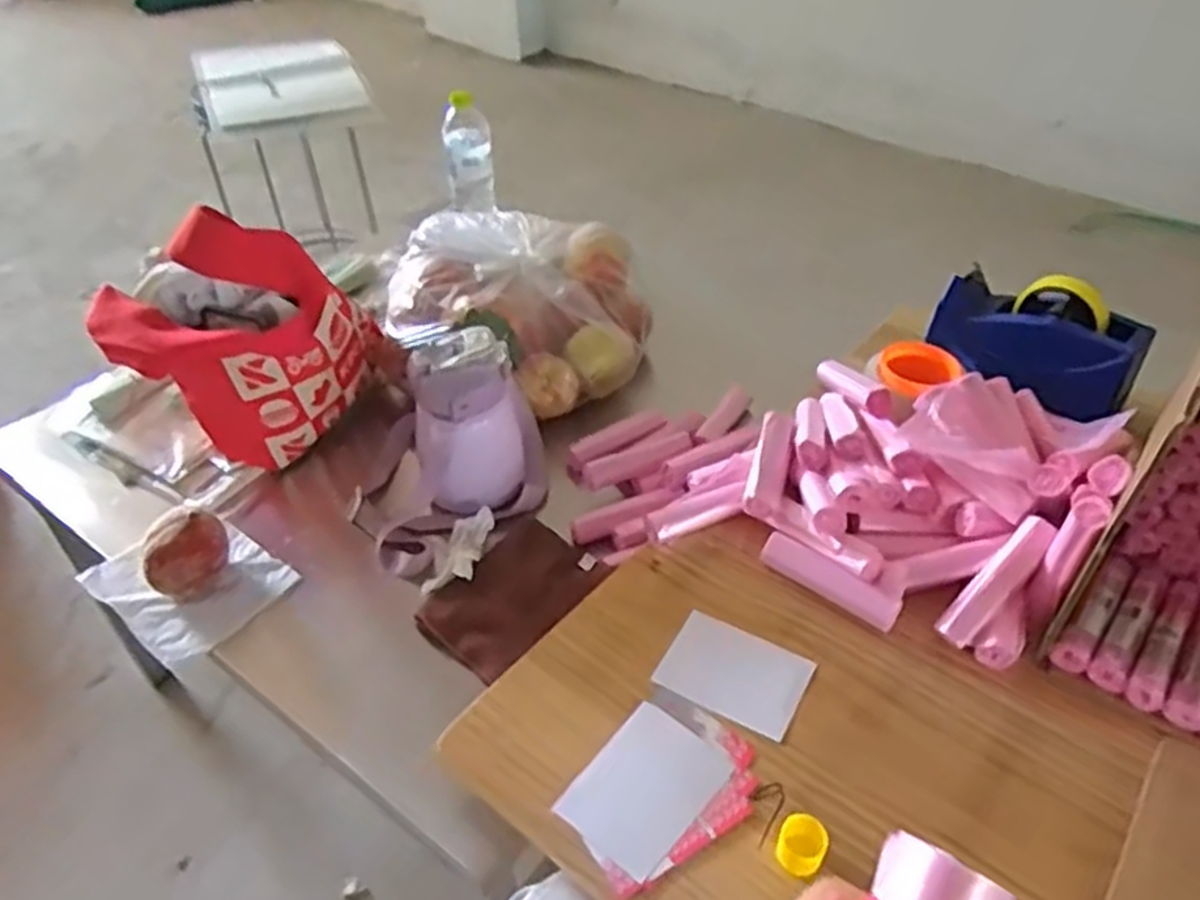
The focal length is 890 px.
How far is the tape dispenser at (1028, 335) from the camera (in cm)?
91.6
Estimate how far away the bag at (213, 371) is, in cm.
94.9
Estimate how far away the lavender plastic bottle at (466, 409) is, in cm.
88.4
